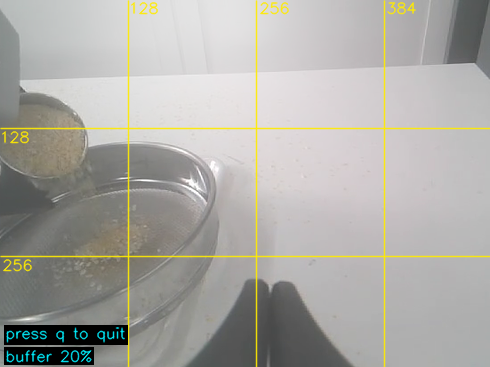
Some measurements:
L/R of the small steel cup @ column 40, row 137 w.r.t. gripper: left
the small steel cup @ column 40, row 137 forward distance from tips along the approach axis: 20.5 cm
